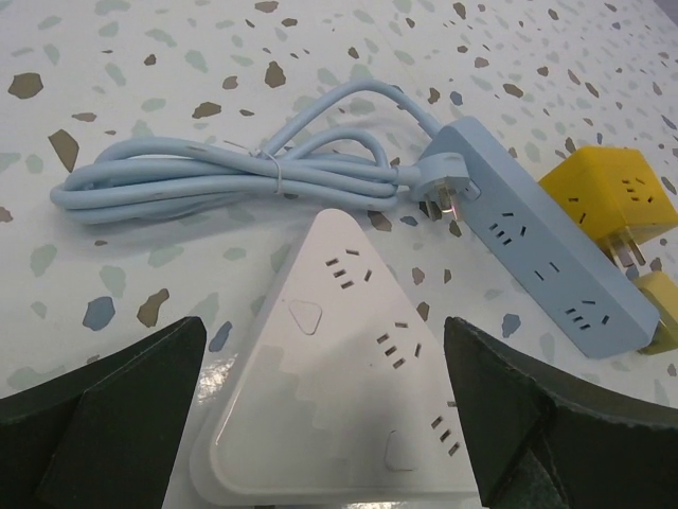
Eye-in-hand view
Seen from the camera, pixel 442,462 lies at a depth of 6.5 inches.
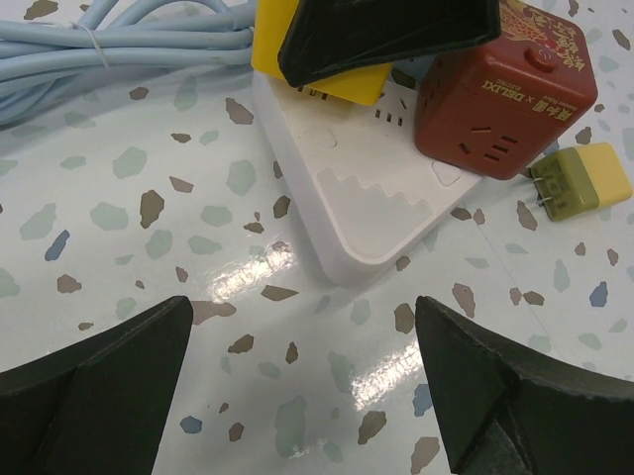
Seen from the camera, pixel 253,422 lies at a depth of 7.2 inches.
